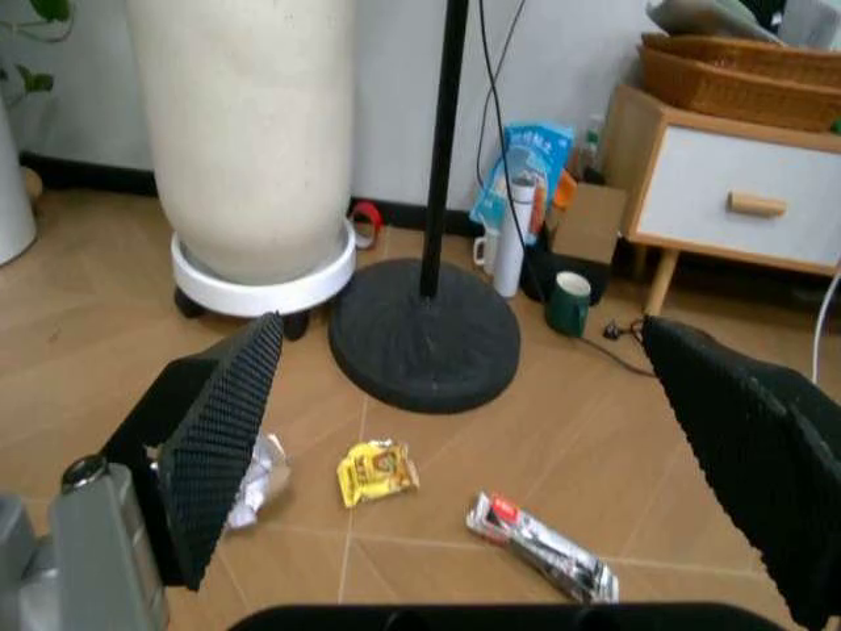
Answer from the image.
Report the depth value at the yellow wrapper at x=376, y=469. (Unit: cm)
69.4 centimetres
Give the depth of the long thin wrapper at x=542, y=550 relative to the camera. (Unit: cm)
60.6 centimetres
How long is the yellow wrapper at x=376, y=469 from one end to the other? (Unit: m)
0.119 metres
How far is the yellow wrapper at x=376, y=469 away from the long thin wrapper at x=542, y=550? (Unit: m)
0.268 metres
